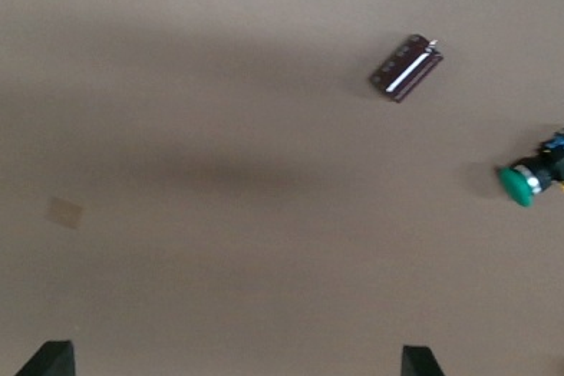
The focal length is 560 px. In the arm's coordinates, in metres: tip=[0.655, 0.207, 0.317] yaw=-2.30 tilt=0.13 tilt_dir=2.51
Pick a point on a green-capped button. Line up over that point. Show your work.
Green-capped button: pixel (548, 168)
Where the gripper would land: (257, 134)
Error right in the picture ≈ 0.245 m
Error up in the picture ≈ -0.029 m
Picture right, in the arm's axes = (cos(yaw), sin(yaw)) = (cos(-2.30), sin(-2.30)) = (-0.666, -0.746)
Picture up, in the arm's axes = (-sin(yaw), cos(yaw)) = (0.746, -0.666)
Move = error right × picture right + error up × picture up = 0.245 × (-0.666, -0.746) + (-0.029) × (0.746, -0.666) = (-0.185, -0.163) m
Goal = tip + move = (0.655, 0.207) + (-0.185, -0.163) = (0.470, 0.044) m
Length of the move = √((-0.185)² + (-0.163)²) = 0.247 m
Lined up before the move (within 0.02 m)? 0.247 ≥ 0.02, so no
